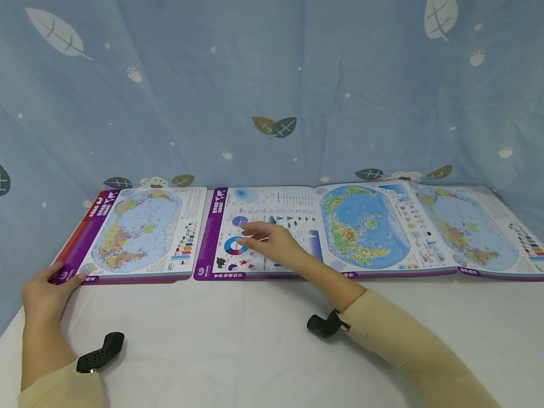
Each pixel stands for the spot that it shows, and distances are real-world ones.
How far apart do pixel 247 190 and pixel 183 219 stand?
0.18 meters

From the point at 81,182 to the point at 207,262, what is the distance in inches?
14.59

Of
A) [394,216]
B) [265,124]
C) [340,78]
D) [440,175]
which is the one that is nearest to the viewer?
[340,78]

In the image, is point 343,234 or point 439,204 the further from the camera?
point 439,204

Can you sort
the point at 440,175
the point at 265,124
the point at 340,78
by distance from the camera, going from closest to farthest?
the point at 340,78 < the point at 265,124 < the point at 440,175

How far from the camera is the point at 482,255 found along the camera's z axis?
1.709 feet

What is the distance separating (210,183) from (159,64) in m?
0.31

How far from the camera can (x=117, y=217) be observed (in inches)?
23.68

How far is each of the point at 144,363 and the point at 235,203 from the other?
37.6 centimetres

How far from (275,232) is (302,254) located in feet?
0.19

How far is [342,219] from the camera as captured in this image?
58.3cm

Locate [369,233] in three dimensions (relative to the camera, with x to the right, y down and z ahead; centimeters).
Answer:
(20.3, 6.8, 55.0)

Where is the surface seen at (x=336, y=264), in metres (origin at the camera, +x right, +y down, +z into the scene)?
(0.124, 0.129, 0.504)

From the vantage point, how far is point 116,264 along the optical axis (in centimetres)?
51.1

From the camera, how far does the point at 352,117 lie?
52.5 centimetres

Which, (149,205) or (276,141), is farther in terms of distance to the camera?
(149,205)

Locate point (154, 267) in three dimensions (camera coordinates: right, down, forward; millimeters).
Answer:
(-227, 136, 503)

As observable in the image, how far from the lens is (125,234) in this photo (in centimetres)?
56.4

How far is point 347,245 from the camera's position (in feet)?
1.75

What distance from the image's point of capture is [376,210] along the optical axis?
0.60m

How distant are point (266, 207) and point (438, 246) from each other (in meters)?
0.36

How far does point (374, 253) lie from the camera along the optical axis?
51.3 centimetres

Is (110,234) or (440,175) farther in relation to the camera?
(440,175)
